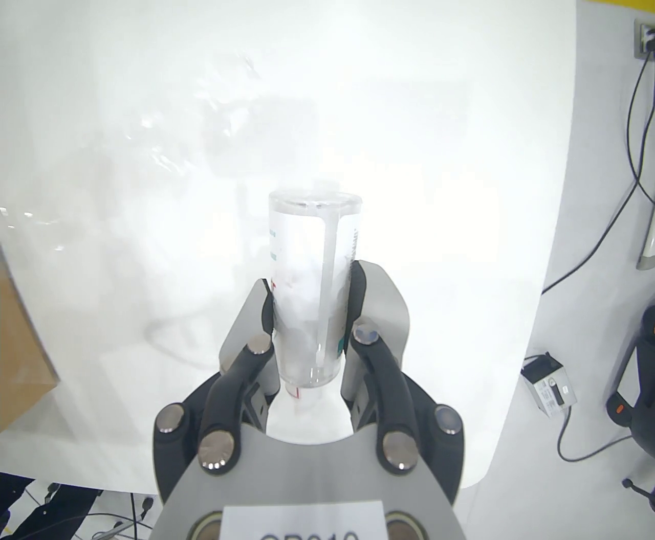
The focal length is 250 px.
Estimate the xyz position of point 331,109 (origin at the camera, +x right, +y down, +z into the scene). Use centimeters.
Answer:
(0.7, -9.4, 13.8)

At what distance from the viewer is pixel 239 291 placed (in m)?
0.180

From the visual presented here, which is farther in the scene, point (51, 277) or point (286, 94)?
point (51, 277)

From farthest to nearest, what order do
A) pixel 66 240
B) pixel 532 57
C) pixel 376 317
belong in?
pixel 66 240
pixel 532 57
pixel 376 317

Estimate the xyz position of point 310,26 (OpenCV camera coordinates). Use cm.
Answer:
(-0.5, -13.4, 12.4)

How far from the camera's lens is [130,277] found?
17.9cm

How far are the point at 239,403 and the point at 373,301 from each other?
0.058 metres

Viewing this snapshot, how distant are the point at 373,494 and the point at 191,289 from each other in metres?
0.170

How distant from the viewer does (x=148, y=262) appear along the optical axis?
17.4 cm

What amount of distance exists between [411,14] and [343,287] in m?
0.154

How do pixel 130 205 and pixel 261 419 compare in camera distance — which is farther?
pixel 130 205

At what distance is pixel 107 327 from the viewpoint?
194 mm

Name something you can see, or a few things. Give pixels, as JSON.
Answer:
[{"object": "clear plastic bottle", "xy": [314, 240]}]

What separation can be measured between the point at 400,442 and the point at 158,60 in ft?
0.688

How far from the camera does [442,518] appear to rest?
48 mm

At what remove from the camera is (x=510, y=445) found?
109.2 cm

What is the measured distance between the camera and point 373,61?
0.423 ft

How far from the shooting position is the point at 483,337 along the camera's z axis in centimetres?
18.5
